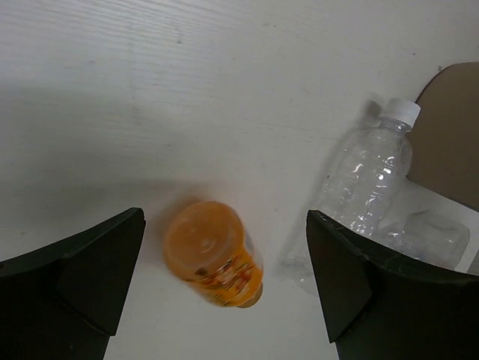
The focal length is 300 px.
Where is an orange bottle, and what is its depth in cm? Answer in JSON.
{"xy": [208, 250], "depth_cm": 20.4}
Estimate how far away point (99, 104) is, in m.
0.19
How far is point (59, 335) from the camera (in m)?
0.08
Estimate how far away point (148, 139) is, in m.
0.21
